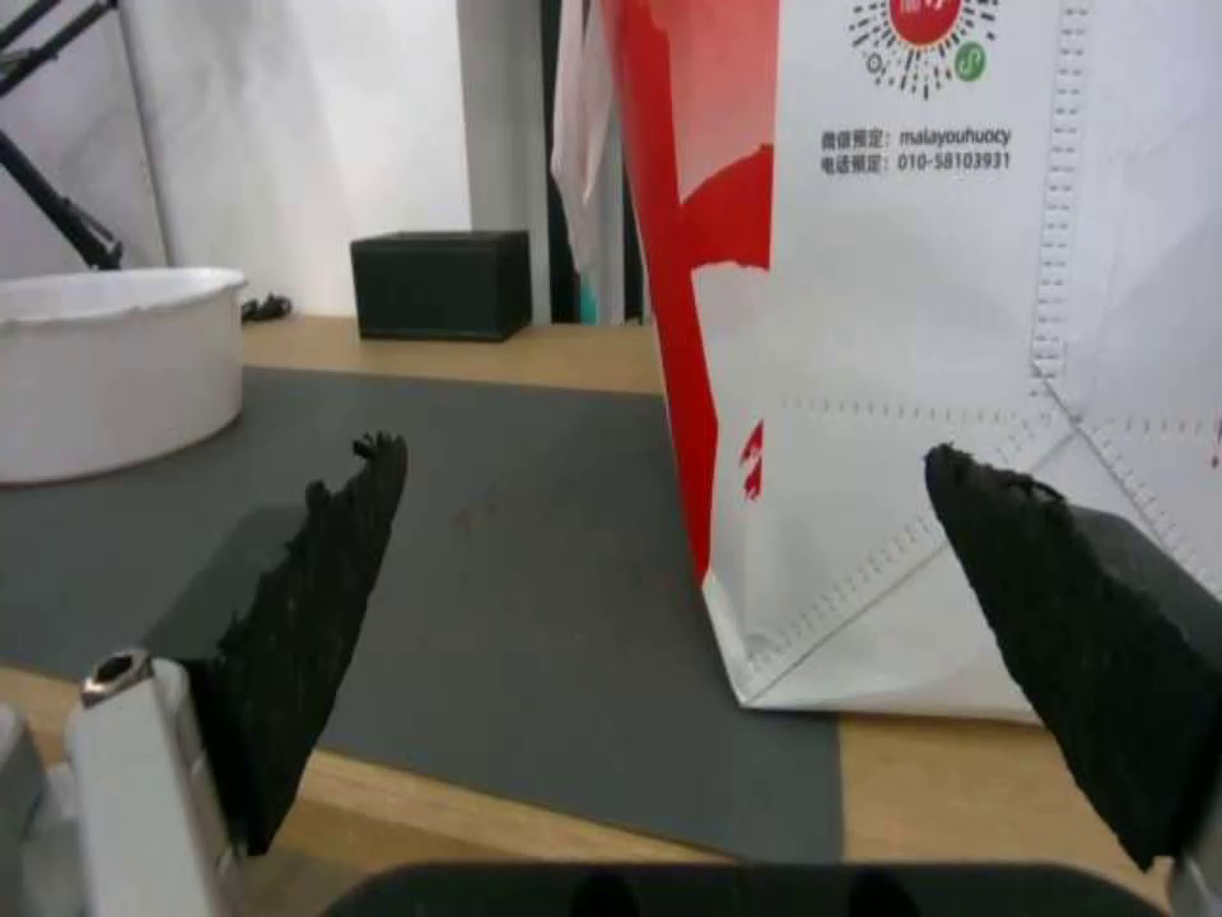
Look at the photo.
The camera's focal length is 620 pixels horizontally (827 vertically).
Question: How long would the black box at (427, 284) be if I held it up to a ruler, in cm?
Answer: 22.5 cm

